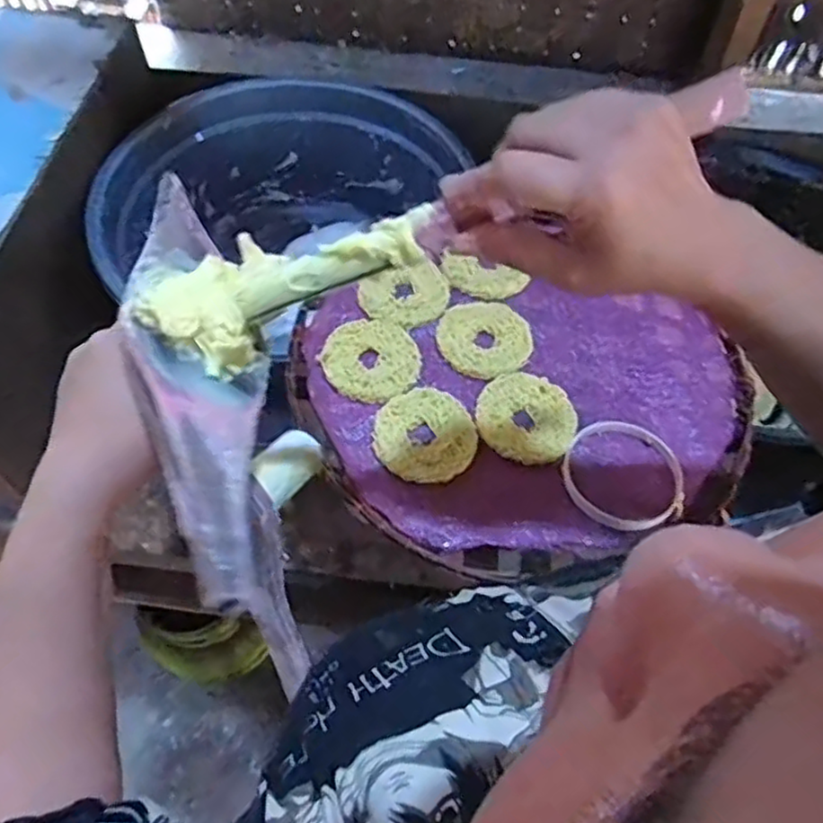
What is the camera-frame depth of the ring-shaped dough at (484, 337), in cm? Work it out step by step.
Edges: (436, 341), (533, 341)
Real size parallel to the image plane ≈ 8.4 cm
Size in the image = 533 - 436 = 97 px
Focal length ≈ 690 px
Distance = focal length × real size / size in the image = 690 × 8.4 / 97 = 59.8 cm
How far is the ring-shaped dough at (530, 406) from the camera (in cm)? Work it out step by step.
Edges: (475, 418), (578, 418)
Real size parallel to the image plane ≈ 8.3 cm
Size in the image = 578 - 475 = 103 px
Distance = focal length × real size / size in the image = 690 × 8.3 / 103 = 55.6 cm
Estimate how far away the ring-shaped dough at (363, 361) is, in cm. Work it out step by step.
Edges: (317, 360), (421, 360)
Real size parallel to the image plane ≈ 8.7 cm
Size in the image = 421 - 317 = 104 px
Distance = focal length × real size / size in the image = 690 × 8.7 / 104 = 57.7 cm
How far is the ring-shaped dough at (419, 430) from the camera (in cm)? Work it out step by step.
Edges: (372, 436), (479, 436)
Real size parallel to the image plane ≈ 8.3 cm
Size in the image = 479 - 372 = 107 px
Distance = focal length × real size / size in the image = 690 × 8.3 / 107 = 53.5 cm
